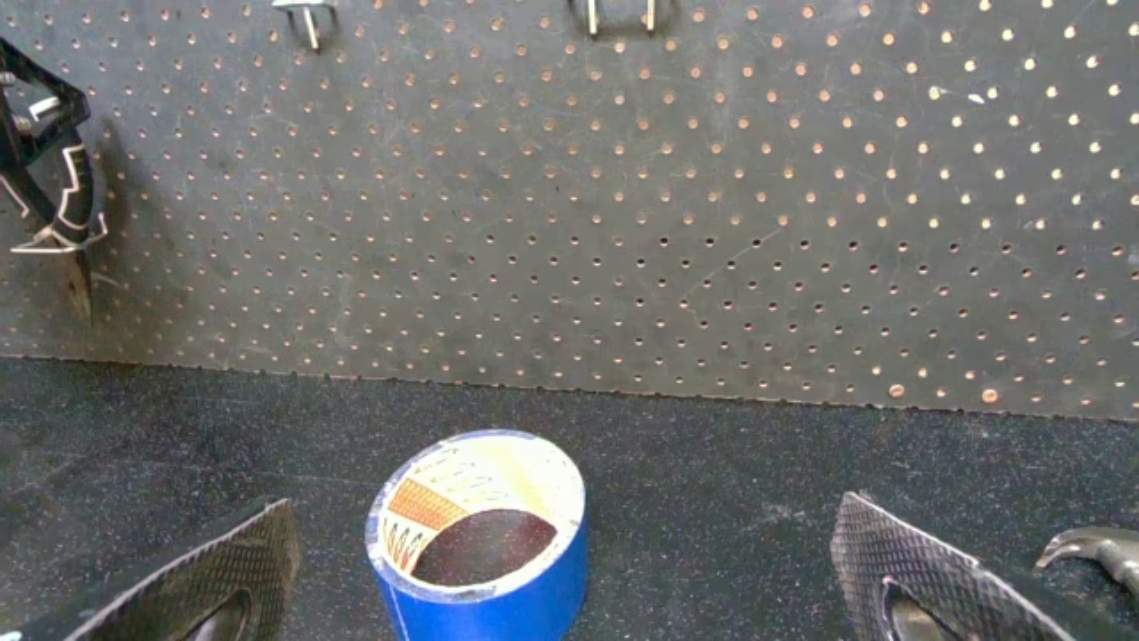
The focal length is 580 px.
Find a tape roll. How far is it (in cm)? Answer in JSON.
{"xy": [488, 470], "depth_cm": 28.0}
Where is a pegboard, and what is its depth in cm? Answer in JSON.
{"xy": [780, 198], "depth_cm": 31.3}
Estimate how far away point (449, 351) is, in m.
0.394
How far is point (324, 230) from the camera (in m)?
0.371
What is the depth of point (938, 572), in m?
0.073
